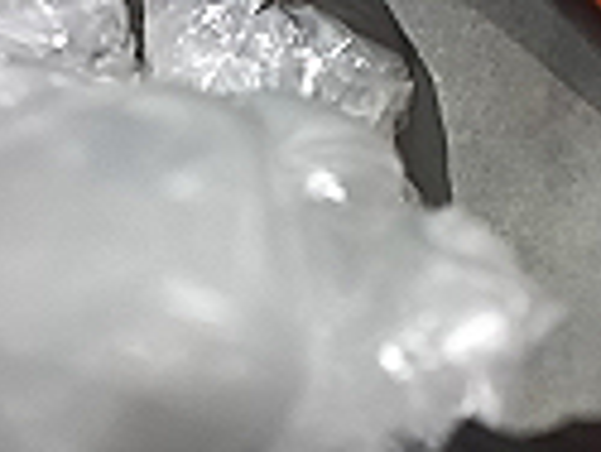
<question>quick check: the surface at x=555, y=88 or the surface at x=45, y=295 closer to cam? Tell me briefly.</question>
<answer>The surface at x=45, y=295 is in front.</answer>
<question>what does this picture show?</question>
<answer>it's a blurry close-up of a cloudy, whitish plastic-looking bundle, with crinkled shiny material behind it and a grey speckled surface to the right.</answer>
<question>What's the range from the camera to the surface at x=521, y=199? Tell me briefly.</question>
<answer>The camera is 966 millimeters from the surface at x=521, y=199.</answer>
<question>Is the gap between the camera and the point near x=598, y=242 smaller than 500 millimeters?</question>
<answer>No</answer>
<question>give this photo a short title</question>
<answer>crinkled, shiny wrapping up close</answer>
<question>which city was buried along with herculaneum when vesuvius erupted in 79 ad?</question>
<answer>pompeii was buried in that eruption too.</answer>
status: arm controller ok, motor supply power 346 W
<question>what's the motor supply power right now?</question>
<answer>the motor supply power is 346 W.</answer>
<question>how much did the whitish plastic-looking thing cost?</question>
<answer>i can't tell its price from a photo.</answer>
